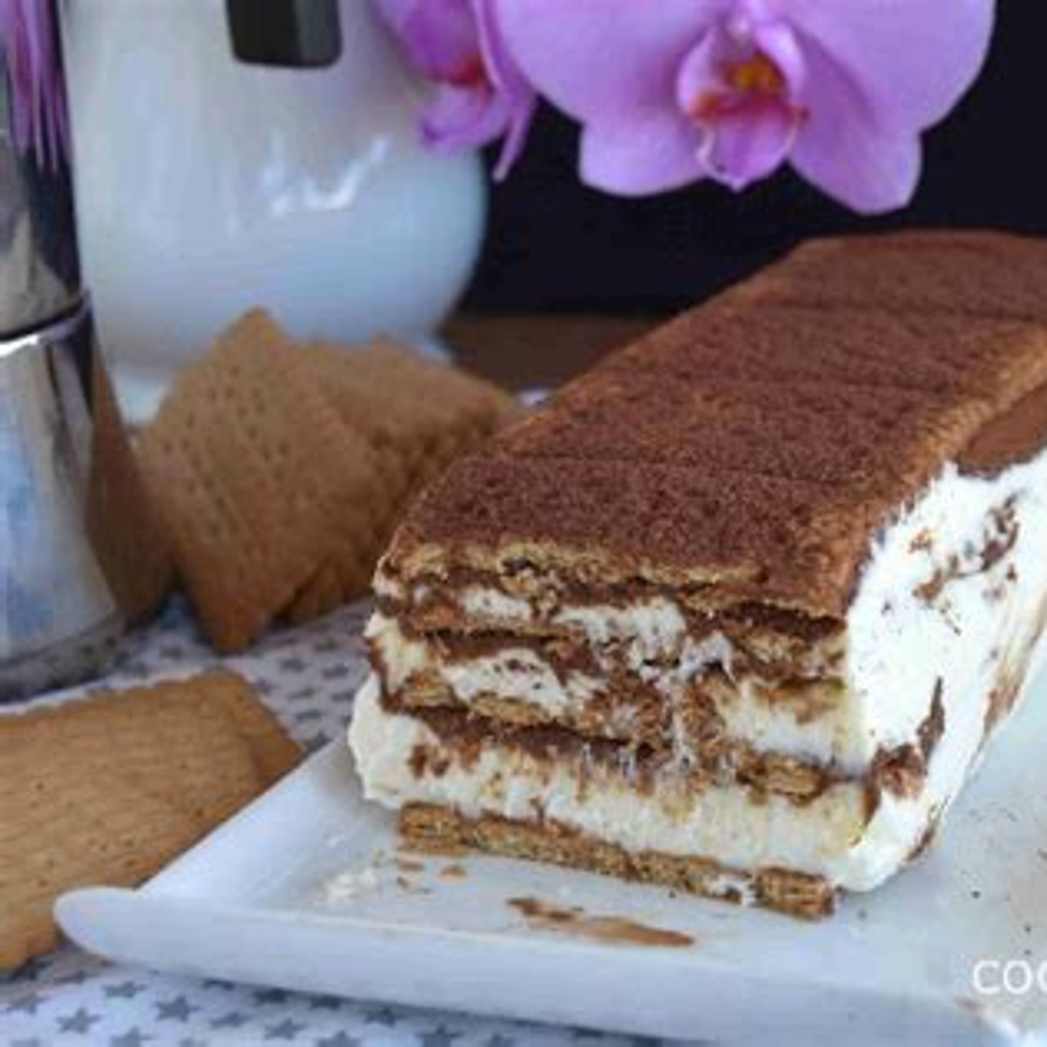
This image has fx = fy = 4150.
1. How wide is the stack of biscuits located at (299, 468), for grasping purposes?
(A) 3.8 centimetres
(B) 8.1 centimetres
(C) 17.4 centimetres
(B)
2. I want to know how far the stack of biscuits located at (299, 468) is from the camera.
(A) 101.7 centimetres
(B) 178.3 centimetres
(A)
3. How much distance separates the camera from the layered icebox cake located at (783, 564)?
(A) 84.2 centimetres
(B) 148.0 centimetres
(A)
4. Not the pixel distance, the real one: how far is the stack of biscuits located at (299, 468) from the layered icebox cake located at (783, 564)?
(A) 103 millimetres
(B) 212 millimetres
(B)
